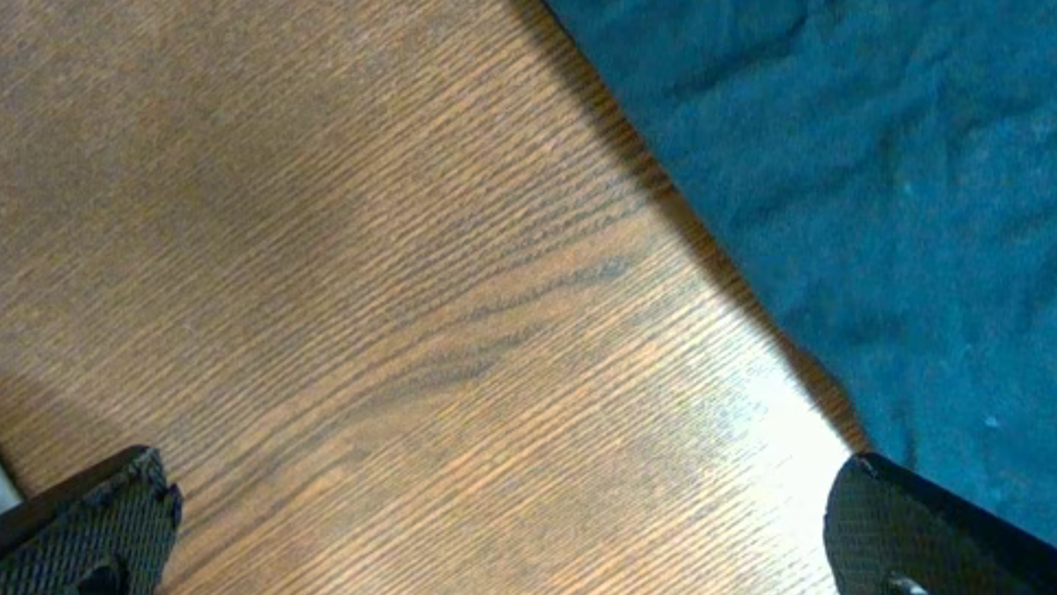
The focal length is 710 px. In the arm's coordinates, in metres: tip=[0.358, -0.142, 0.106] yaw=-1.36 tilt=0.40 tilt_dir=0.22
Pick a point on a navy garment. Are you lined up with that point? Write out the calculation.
Navy garment: pixel (883, 20)
Spot straight below the gripper: (502, 332)
Gap right in the image ~ 0.100 m
Gap up in the image ~ 0.087 m
Image right, in the arm's axes = (cos(yaw), sin(yaw)) = (cos(-1.36), sin(-1.36)) = (0.209, -0.978)
Image up, in the arm's axes = (-sin(yaw), cos(yaw)) = (0.978, 0.209)
Move = gap right * image right + gap up * image up = 0.100 * (0.209, -0.978) + 0.087 * (0.978, 0.209) = (0.106, -0.080) m
Goal = tip + move = (0.358, -0.142) + (0.106, -0.080) = (0.464, -0.222) m
Length of the move = sqrt(0.106**2 + (-0.080)**2) = 0.133 m
Lined up (within 0.02 m)? 0.133 >= 0.02, so no
